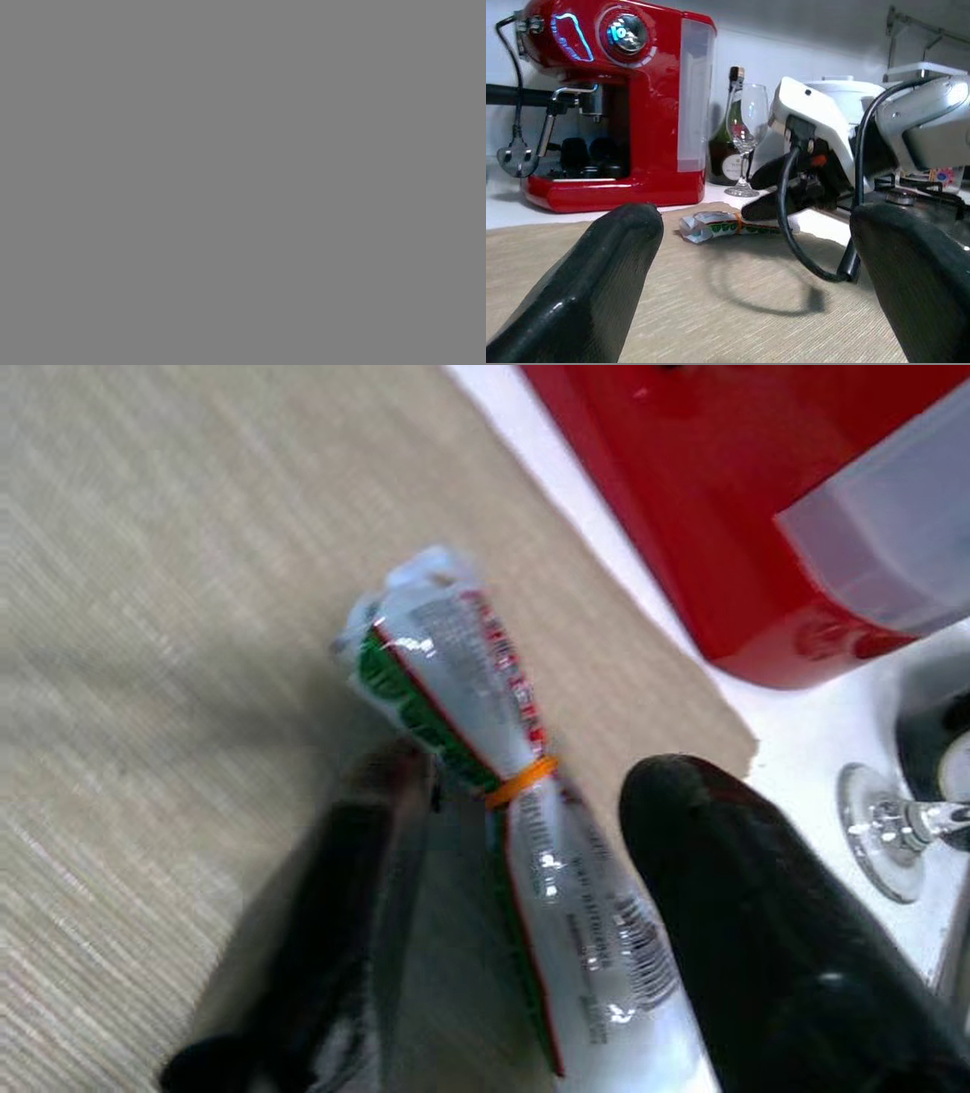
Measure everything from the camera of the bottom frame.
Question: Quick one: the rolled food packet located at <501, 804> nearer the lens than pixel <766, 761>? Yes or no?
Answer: yes

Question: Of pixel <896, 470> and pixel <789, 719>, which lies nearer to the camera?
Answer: pixel <896, 470>

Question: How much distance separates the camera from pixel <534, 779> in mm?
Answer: 128 mm

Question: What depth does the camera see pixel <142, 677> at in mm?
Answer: 123 mm

